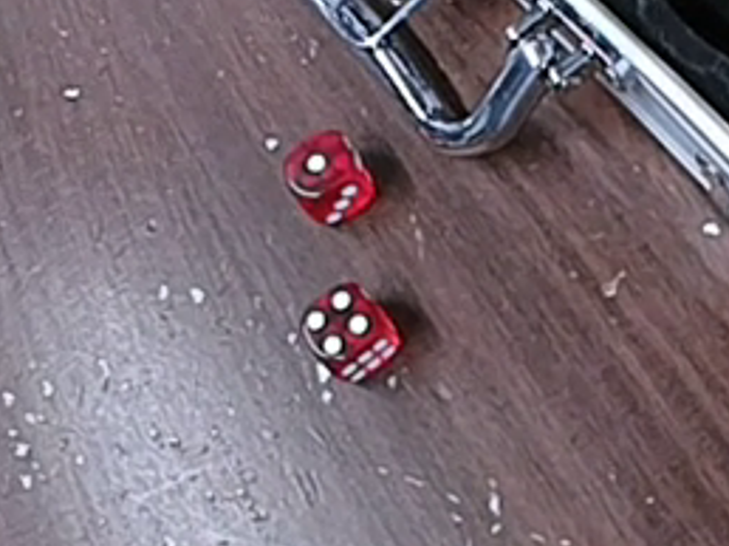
the spot at (204, 343) z-depth: 22.9 cm
the spot at (29, 287) camera distance: 25.4 cm
the spot at (105, 366)-to-spot at (15, 91) depth gap: 4.4 cm
the spot at (493, 343) distance from lens: 20.6 cm
depth reading for the spot at (267, 168): 24.0 cm
depth to the spot at (439, 309): 21.2 cm
